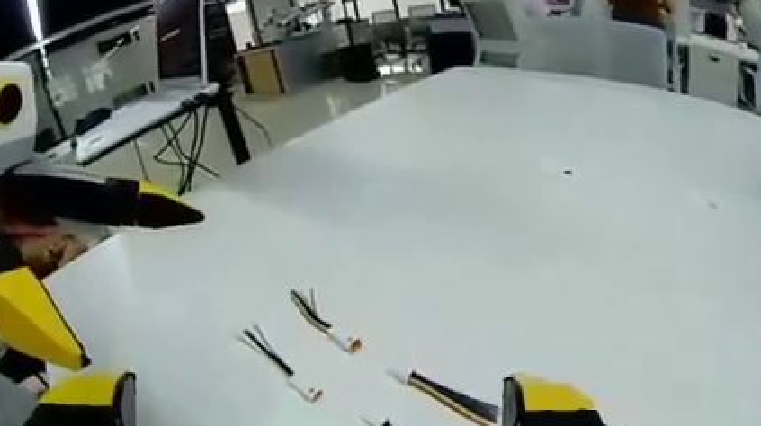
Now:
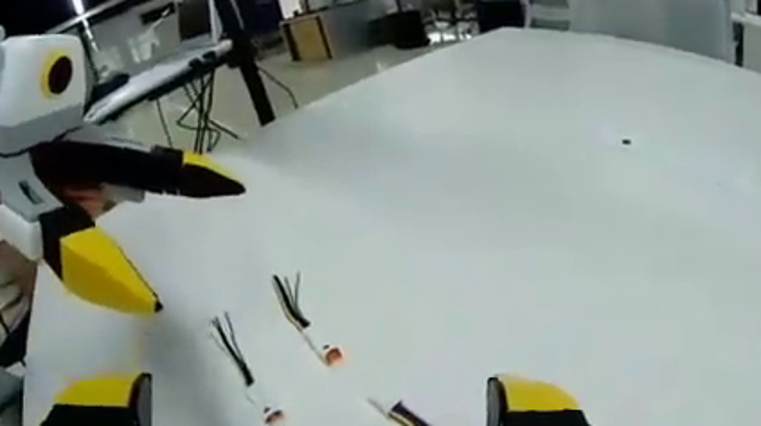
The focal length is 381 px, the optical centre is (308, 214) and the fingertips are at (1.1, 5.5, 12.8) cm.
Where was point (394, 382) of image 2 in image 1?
[409, 358]
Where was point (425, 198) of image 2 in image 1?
[407, 224]
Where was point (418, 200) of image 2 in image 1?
[401, 225]
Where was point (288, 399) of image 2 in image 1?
[325, 382]
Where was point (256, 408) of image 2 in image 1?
[299, 391]
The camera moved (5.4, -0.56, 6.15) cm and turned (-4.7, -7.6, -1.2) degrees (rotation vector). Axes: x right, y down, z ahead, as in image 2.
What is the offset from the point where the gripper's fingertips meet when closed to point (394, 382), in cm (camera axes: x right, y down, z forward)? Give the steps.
Match in image 1: (409, 358)
Lens distortion: large, but it mostly cancels out here
With the camera's turn undone = (409, 358) rotated by (4.7, 7.6, 1.2) degrees = (459, 331)
Parallax in x = 459 - 394 = 65 px
Pixels from centre = 459 - 308 = 151 px
Depth = (focal length * move right - pixels from centre * move ahead) / parallax = (381 * 5.4 - 151 * 6.15) / 65 = (2057.4 - 928.65) / 65 = 1128.75 / 65 = 17.4 cm
Right of the camera: about 4.3 cm
Down from the camera: about 8.4 cm
From the fingertips = (right, down, depth) - fingertips = (4.3, 8.4, 17.4) - (1.1, 5.5, 12.8) = (3.2, 2.9, 4.6) cm
Would closing now pinch that exact spot? no
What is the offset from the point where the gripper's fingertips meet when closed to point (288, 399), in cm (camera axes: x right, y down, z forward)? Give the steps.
Match in image 1: (325, 382)
Lens distortion: large, but it mostly cancels out here
With the camera's turn undone = (325, 382) rotated by (4.7, 7.6, 1.2) degrees = (372, 349)
Parallax in x = 372 - 288 = 84 px
Pixels from centre = 372 - 308 = 64 px
Depth = (focal length * move right - pixels from centre * move ahead) / parallax = (381 * 5.4 - 64 * 6.15) / 84 = (2057.4 - 393.6) / 84 = 1663.8 / 84 = 19.8 cm
Right of the camera: about -1.2 cm
Down from the camera: about 10.5 cm
From the fingertips = (right, down, depth) - fingertips = (-1.2, 10.5, 19.8) - (1.1, 5.5, 12.8) = (-2.3, 5.0, 7.0) cm
Would closing now pinch that exact spot? no
